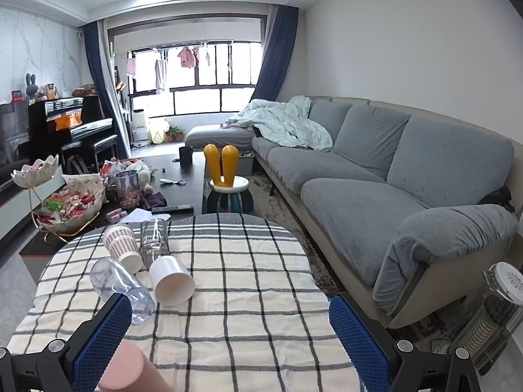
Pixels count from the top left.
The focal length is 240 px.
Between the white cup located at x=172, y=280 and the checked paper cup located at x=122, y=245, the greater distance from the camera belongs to the checked paper cup.
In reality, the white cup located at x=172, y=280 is 6 centimetres wide.
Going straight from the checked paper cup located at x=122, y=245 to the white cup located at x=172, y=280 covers 15 centimetres.
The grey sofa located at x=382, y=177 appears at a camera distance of 129 centimetres.
